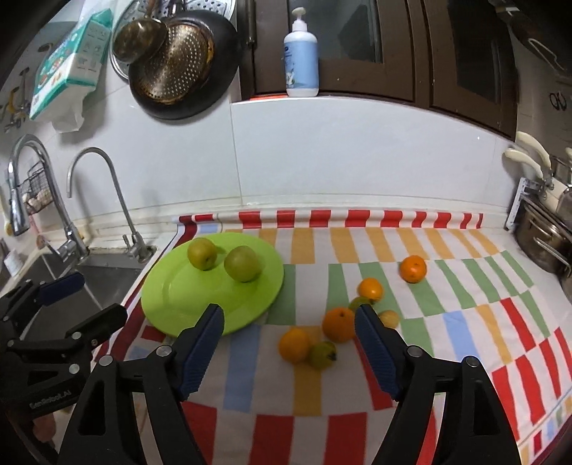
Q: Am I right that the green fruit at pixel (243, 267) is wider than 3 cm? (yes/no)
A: yes
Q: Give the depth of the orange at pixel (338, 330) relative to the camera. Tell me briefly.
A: 21.6 cm from the camera.
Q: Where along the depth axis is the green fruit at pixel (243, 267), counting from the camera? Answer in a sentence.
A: It's 28.9 cm away.
